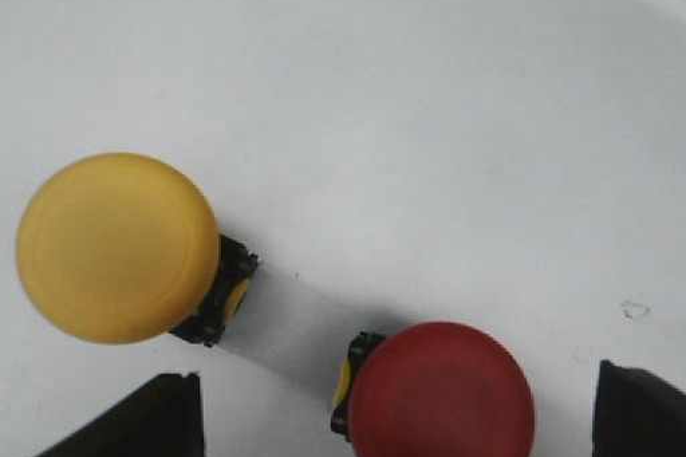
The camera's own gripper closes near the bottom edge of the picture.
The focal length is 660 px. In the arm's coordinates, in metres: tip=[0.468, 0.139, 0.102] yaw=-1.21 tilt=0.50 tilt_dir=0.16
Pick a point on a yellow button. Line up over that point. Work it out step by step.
Yellow button: pixel (118, 245)
Going straight down, the gripper lands at: (384, 440)
Offset right in the picture ≈ -0.054 m
Offset up in the picture ≈ 0.036 m
Picture right, in the arm's axes = (cos(yaw), sin(yaw)) = (cos(-1.21), sin(-1.21)) = (0.353, -0.936)
Picture up, in the arm's axes = (-sin(yaw), cos(yaw)) = (0.936, 0.353)
Move = offset right × picture right + offset up × picture up = -0.054 × (0.353, -0.936) + 0.036 × (0.936, 0.353) = (0.015, 0.063) m
New position = tip + move = (0.468, 0.139) + (0.015, 0.063) = (0.483, 0.202) m
Length of the move = √(0.015² + 0.063²) = 0.065 m
Lined up before moving (within 0.02 m)? 0.065 ≥ 0.02, so no
